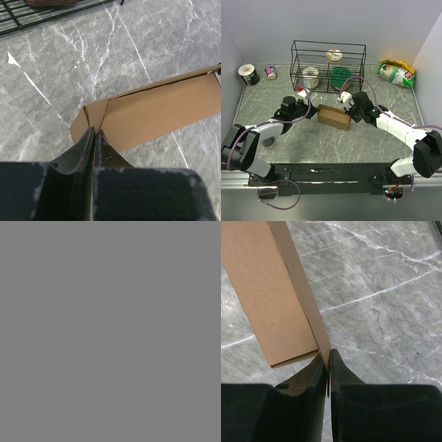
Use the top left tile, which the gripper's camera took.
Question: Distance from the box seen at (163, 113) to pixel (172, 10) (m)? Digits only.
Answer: 0.335

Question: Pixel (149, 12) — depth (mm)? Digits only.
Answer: 388

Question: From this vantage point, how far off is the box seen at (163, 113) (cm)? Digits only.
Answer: 19.0

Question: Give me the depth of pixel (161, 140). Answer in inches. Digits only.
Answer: 11.4

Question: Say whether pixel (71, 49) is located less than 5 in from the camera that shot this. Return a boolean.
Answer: false

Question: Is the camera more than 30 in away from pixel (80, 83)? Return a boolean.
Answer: false

